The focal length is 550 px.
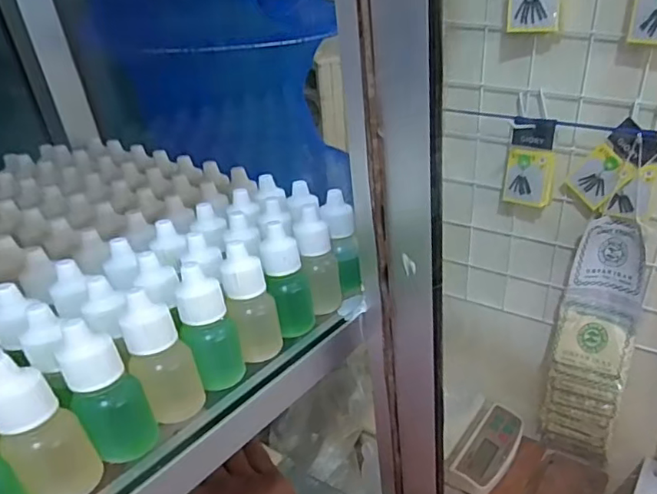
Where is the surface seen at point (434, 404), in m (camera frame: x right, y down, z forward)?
(0.055, 0.082, 0.274)

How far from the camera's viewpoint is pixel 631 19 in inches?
20.05

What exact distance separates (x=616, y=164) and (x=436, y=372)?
0.420m

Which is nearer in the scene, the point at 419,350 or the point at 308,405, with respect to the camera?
the point at 419,350

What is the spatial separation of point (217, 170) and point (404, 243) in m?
0.145

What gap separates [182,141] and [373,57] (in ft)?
0.707

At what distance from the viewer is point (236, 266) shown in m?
0.248

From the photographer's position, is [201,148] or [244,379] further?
[201,148]

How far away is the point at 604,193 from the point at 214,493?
49.1 centimetres

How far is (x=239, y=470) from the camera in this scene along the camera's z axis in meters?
0.439

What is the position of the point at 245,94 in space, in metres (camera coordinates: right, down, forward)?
(-0.070, -0.134, 0.538)

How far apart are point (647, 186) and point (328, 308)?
44.2 cm

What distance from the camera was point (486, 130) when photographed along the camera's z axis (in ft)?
2.150

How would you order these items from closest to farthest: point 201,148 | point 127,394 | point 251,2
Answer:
point 127,394 < point 201,148 < point 251,2

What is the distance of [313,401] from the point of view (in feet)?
2.263

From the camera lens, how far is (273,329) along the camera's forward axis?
0.881ft

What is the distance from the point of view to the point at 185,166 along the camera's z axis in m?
0.361

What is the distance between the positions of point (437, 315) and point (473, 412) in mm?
597

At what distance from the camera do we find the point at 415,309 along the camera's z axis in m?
0.258

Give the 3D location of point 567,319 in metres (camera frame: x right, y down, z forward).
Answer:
(0.305, 0.091, 0.655)

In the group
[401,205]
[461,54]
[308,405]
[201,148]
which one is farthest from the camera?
[308,405]

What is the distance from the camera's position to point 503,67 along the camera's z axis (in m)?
0.617

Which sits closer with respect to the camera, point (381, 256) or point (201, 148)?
point (381, 256)
